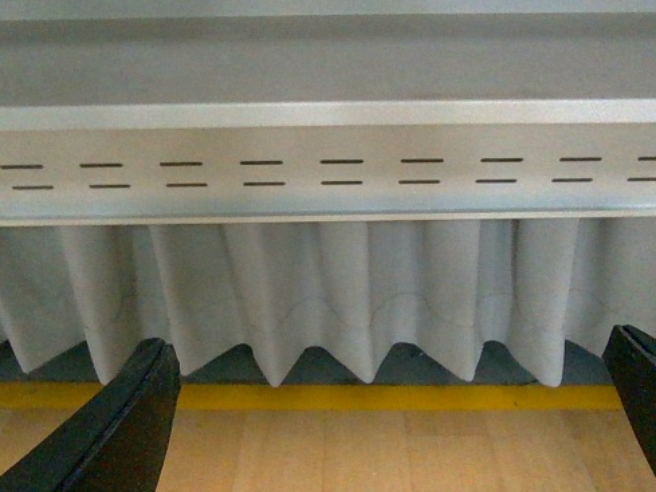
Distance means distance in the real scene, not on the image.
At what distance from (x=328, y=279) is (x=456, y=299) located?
177 mm

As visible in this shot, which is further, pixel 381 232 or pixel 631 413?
pixel 381 232

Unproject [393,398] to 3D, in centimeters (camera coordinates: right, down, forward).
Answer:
(10.1, 23.4, 82.6)

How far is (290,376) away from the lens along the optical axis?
0.854 m

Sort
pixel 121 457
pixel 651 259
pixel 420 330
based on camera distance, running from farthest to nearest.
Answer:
pixel 420 330
pixel 651 259
pixel 121 457

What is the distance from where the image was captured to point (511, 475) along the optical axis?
71.6cm

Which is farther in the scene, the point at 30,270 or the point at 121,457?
the point at 30,270

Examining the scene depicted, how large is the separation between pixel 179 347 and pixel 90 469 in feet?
2.419

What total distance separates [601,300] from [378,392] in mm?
350

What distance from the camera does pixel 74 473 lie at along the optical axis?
0.069 metres

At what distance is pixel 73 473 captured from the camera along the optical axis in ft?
0.225

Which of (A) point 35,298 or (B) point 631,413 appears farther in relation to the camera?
(A) point 35,298

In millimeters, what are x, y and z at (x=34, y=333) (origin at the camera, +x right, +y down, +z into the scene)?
(-441, 131, 801)

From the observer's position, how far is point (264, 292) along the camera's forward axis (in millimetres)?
720

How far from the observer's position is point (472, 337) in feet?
2.471

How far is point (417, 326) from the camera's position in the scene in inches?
31.83

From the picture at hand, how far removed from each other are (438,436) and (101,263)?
52.4 cm

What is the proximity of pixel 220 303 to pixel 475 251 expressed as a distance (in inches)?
14.83

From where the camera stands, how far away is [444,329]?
2.507 ft

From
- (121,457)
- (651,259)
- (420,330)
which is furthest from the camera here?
(420,330)

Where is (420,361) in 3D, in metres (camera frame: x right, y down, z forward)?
(0.146, 0.181, 0.849)

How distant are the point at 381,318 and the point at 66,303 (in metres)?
0.487

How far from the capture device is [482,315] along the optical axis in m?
0.793
